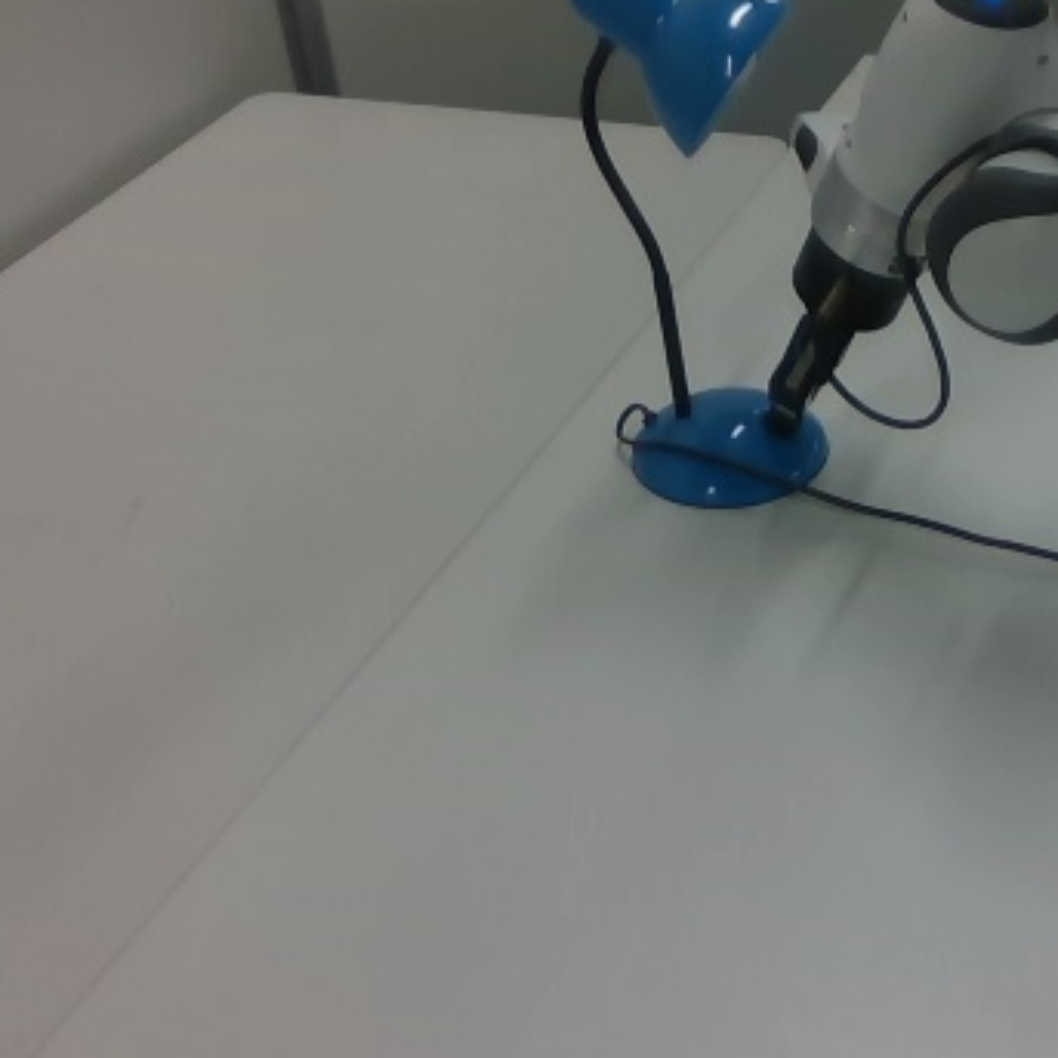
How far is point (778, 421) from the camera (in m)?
1.291
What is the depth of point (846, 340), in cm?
121.9
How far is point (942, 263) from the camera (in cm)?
102.7
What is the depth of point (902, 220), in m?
1.112
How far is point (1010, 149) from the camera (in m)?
1.033
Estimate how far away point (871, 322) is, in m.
1.187
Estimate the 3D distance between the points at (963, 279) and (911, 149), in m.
0.106
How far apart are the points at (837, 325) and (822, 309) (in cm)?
1.4
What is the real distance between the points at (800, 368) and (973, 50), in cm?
25.0
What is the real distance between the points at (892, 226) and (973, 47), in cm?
12.7
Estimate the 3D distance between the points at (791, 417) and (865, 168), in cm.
22.6
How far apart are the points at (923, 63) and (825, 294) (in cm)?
17.9
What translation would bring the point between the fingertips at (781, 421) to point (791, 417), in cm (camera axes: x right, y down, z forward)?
0.6, 0.0, -2.5
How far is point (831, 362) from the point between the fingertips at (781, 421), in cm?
8.8
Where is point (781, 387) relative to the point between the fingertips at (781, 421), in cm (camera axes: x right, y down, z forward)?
-0.2, -1.4, -9.9
